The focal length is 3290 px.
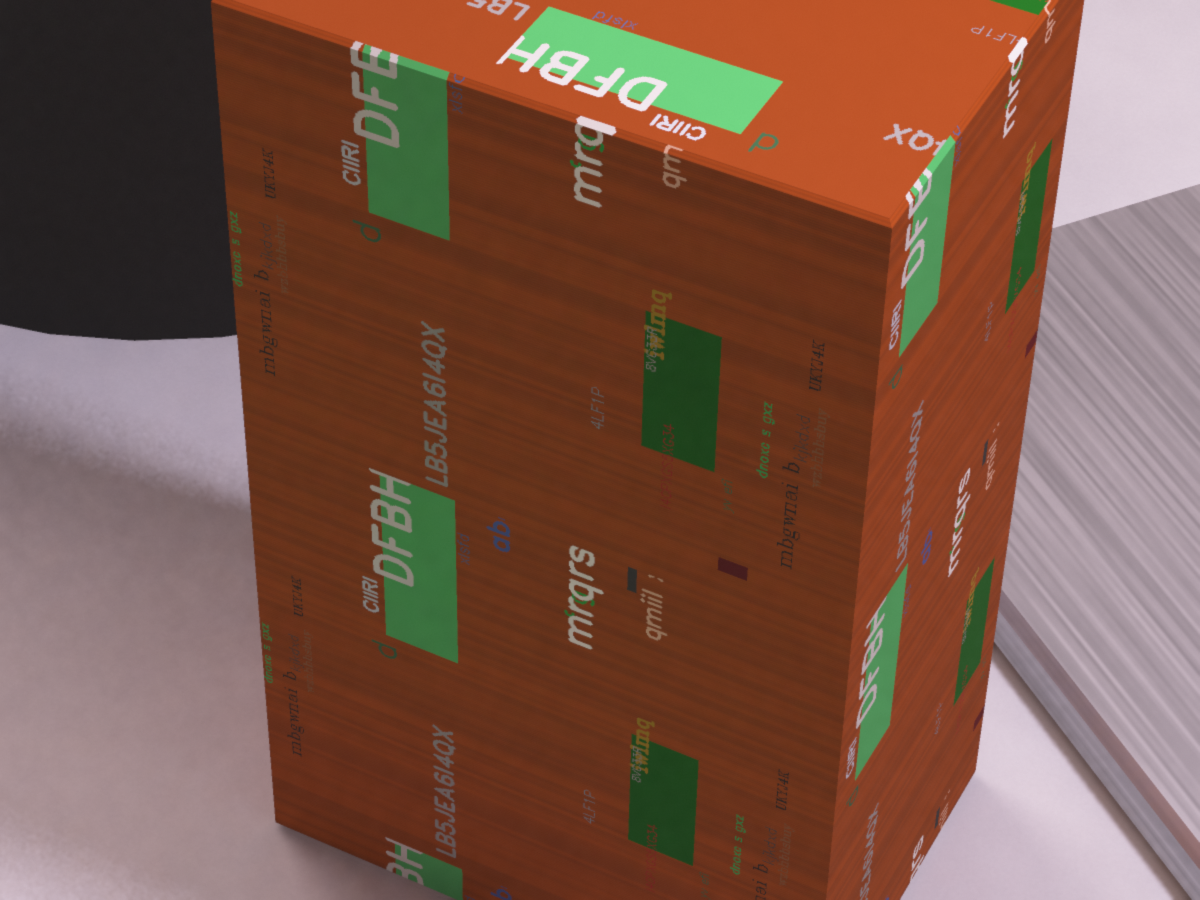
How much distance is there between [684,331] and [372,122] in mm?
50

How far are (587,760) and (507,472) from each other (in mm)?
56

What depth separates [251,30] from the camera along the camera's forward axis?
44.0cm

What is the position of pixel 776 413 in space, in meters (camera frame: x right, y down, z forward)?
(0.023, -0.005, 0.437)

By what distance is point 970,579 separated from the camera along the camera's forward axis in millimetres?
512

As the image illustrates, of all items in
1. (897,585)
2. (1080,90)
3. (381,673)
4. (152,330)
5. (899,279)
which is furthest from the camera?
(1080,90)

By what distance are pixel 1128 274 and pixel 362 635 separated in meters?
0.205

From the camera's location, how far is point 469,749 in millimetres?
516

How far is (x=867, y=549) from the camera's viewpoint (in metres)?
0.449

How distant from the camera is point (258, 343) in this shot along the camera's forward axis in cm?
47.9

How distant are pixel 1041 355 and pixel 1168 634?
0.075m

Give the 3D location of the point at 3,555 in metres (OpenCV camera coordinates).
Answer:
(-0.109, 0.019, 0.601)

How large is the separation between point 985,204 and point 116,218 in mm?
230

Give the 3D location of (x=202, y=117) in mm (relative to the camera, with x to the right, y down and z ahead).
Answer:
(-73, -61, 608)

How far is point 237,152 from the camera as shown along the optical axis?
17.95 inches

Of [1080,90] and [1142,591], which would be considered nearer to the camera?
[1142,591]

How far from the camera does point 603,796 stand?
0.507 metres

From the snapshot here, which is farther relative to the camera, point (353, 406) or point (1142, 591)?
point (1142, 591)

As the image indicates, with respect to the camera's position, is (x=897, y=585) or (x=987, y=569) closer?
(x=897, y=585)

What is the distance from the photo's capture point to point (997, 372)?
1.584 ft

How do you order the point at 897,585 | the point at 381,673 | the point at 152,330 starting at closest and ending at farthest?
1. the point at 897,585
2. the point at 381,673
3. the point at 152,330

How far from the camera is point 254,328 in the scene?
478 millimetres

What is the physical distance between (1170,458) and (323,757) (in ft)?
0.569
